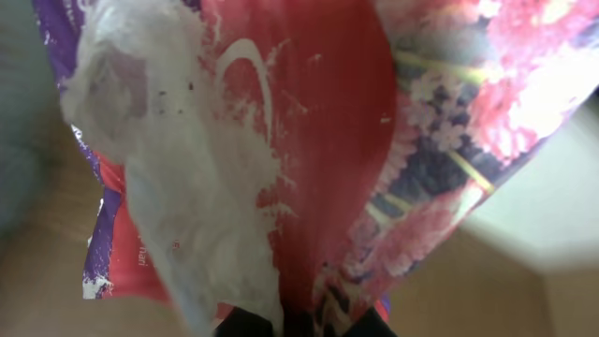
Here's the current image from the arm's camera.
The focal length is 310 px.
### Along the viewing direction, how far away is the surface at (584, 237) (m)? Use a full sentence.
Along the camera's viewing axis, the surface at (584, 237) is 0.835 m out.

### Compare the surface at (74, 304) with the surface at (400, 321): which one is closer to the camera? Use a full sentence.
Of the surface at (74, 304) and the surface at (400, 321), nearest the camera position is the surface at (74, 304).

### what is distance of the surface at (529, 315) to the camera
I need it in m. Use a full sentence.
The surface at (529, 315) has a depth from the camera of 0.840 m.

### farther from camera: the surface at (546, 167) than the surface at (66, 152)? (Y/N)
Y

### I want to know how far the surface at (529, 315) is from the surface at (74, 304). I need it in m. Use a full sentence.
The distance of the surface at (529, 315) from the surface at (74, 304) is about 1.058 m.

### how far away is the surface at (400, 296) from the surface at (400, 321)
I need it in m. Use a full sentence.
The distance of the surface at (400, 321) from the surface at (400, 296) is about 0.049 m.

### Please tell me the depth of the surface at (400, 296) as seen from the camera. I need it in m. Use a full sentence.
In camera coordinates, the surface at (400, 296) has a depth of 0.638 m.

